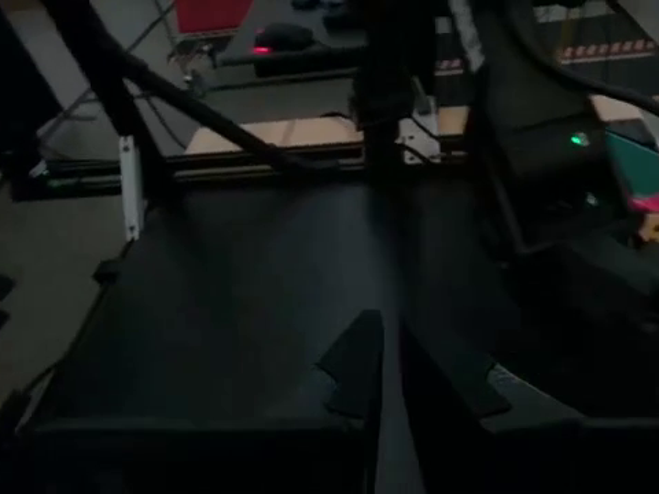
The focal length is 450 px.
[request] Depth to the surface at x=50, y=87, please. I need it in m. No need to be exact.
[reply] About 2.8 m
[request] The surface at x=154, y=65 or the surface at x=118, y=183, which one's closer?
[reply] The surface at x=118, y=183
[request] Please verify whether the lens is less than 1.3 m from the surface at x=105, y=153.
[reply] No
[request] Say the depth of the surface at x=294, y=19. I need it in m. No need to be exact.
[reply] About 1.0 m
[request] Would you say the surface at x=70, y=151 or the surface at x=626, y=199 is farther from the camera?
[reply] The surface at x=70, y=151
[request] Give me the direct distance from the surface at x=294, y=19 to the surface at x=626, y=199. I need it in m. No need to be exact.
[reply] About 0.9 m
